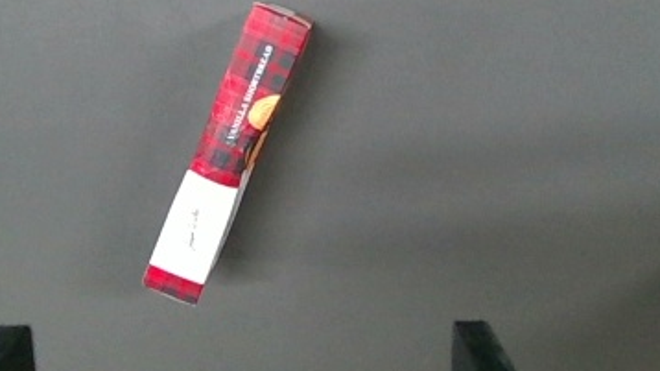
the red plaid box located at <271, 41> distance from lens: 19.2 in.
